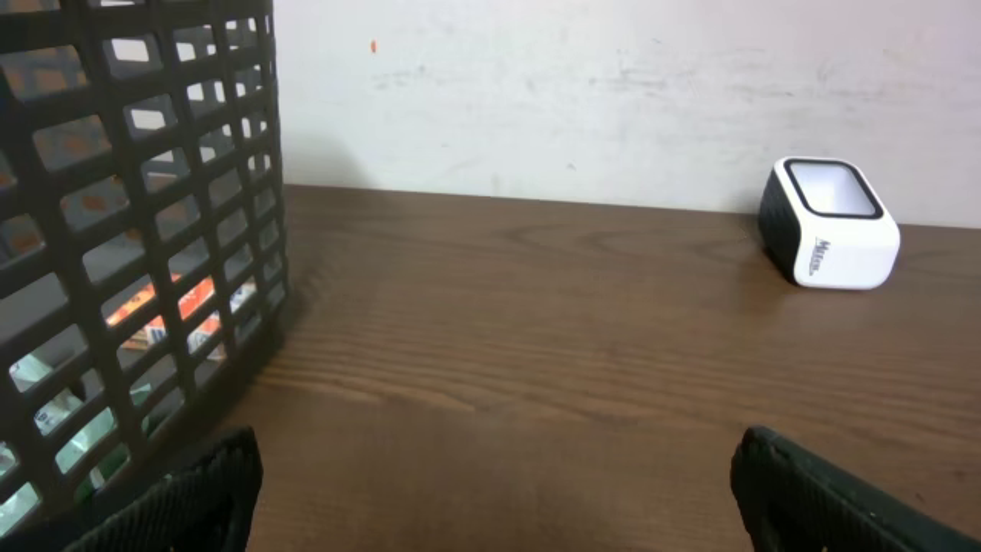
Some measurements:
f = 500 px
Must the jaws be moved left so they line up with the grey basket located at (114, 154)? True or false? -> True
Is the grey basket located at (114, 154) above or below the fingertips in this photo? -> Above
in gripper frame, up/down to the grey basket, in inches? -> Up 1.2 in
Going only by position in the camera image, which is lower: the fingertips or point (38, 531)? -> Point (38, 531)
